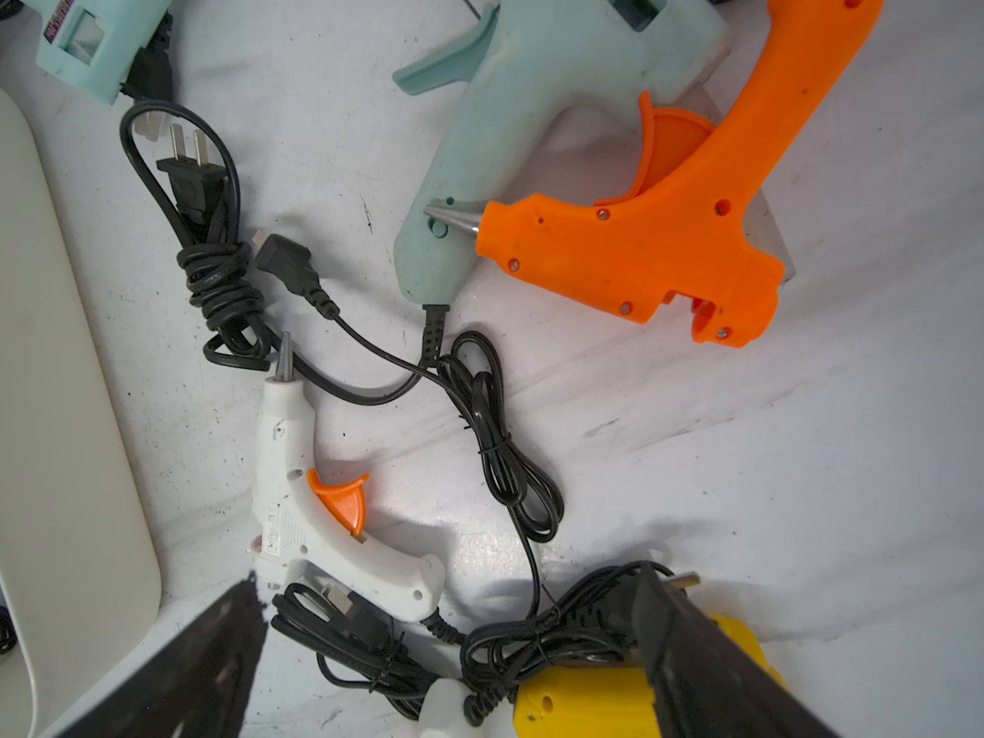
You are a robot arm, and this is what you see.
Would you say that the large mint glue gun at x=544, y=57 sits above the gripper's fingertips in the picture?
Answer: yes
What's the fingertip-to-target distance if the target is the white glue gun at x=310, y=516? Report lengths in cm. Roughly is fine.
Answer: approx. 14 centimetres
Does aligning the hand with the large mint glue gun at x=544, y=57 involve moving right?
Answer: yes
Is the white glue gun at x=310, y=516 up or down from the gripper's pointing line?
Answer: down
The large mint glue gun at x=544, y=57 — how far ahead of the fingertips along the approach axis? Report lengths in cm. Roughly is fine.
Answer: approx. 12 centimetres
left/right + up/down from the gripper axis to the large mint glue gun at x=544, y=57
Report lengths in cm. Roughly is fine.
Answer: right: 3 centimetres, up: 12 centimetres
